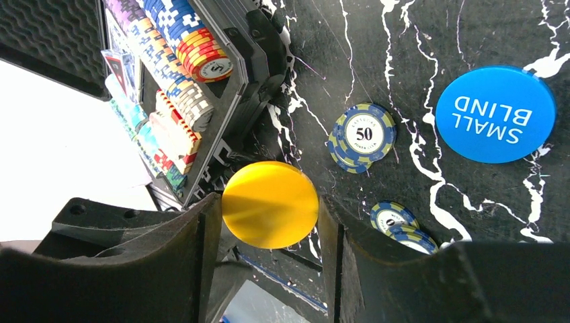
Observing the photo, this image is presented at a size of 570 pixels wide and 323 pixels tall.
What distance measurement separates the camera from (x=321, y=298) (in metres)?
0.372

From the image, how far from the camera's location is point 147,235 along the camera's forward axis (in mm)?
90

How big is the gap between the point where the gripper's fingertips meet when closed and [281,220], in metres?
0.012

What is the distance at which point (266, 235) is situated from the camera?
0.154 m

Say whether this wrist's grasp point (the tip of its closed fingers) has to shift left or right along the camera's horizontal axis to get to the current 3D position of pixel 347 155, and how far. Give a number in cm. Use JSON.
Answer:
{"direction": "right", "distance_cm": 5.4}

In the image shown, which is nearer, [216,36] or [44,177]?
[216,36]

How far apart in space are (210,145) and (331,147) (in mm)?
119

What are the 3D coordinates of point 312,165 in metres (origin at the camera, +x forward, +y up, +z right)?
(0.268, -0.001, 0.024)

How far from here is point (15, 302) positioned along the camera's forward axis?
3.5cm

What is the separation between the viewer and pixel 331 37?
194 mm

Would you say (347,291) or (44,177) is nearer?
(347,291)

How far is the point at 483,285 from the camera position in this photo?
1.22 inches

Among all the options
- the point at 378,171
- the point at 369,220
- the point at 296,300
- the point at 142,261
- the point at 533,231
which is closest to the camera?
the point at 142,261

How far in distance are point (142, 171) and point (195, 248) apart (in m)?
0.773

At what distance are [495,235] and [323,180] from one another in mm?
133

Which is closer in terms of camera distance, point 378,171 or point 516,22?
point 516,22

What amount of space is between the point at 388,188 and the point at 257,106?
0.407ft

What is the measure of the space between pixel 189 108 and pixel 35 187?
0.618m

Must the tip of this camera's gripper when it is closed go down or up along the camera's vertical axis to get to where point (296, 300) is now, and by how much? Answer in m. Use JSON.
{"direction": "down", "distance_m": 0.181}

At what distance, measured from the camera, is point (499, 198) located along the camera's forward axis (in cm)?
16.2

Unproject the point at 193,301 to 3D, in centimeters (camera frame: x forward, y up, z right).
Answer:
(8.9, -4.2, -2.8)

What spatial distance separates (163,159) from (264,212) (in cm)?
27.1

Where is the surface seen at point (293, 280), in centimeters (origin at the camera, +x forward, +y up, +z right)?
(41.2, -16.5, 1.1)

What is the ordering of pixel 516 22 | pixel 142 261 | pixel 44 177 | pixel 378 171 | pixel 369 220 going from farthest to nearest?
pixel 44 177, pixel 369 220, pixel 378 171, pixel 516 22, pixel 142 261

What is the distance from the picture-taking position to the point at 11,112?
595 millimetres

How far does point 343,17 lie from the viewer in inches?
7.15

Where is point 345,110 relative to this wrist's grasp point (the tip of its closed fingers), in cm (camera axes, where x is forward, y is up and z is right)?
(6.3, 5.7, 5.2)
